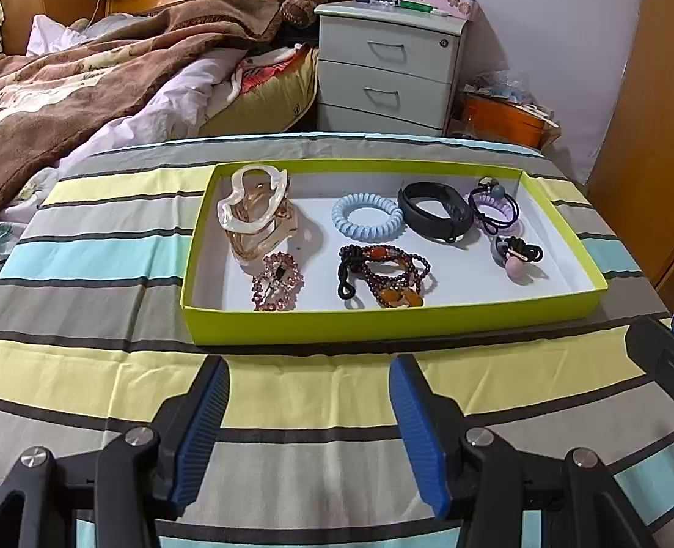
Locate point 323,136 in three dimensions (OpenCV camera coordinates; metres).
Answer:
(-0.013, -0.149, 0.389)

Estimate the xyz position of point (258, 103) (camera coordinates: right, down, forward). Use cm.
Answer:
(-18.9, -42.4, 85.0)

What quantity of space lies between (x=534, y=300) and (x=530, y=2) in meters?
1.35

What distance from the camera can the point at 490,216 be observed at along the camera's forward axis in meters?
0.31

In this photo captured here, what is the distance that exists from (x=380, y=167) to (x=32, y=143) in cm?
59.2

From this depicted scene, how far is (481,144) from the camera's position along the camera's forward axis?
41.9 cm

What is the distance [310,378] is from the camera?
19.6 cm

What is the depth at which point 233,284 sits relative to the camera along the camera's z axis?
23.6cm

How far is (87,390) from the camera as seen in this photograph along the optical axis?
0.17m

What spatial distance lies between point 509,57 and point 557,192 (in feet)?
3.61

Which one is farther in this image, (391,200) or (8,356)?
(391,200)

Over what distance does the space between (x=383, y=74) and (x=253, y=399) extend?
977 millimetres

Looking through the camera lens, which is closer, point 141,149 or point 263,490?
point 263,490

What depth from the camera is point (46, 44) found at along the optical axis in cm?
112.9

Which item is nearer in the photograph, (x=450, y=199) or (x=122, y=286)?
(x=122, y=286)

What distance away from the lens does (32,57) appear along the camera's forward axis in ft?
3.42

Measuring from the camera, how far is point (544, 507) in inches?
2.50

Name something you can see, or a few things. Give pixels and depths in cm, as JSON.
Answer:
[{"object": "tray", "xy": [374, 323], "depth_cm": 19.9}, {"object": "striped tabletop", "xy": [313, 396], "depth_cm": 19.0}]
